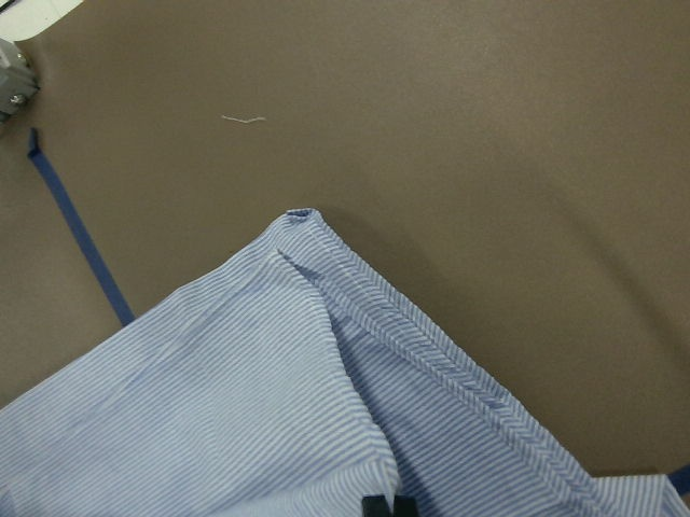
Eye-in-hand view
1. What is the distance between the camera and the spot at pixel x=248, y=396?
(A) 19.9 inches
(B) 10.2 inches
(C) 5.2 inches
(B) 10.2 inches
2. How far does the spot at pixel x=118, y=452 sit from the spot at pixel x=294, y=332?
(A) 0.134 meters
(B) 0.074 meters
(A) 0.134 meters
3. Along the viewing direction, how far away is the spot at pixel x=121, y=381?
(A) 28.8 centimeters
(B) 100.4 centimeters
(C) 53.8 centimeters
(A) 28.8 centimeters
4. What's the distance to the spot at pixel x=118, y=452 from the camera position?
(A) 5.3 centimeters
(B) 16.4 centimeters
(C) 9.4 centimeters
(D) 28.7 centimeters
(D) 28.7 centimeters
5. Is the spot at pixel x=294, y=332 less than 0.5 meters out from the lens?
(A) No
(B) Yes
(B) Yes
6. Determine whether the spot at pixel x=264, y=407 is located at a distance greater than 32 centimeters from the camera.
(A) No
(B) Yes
(A) No
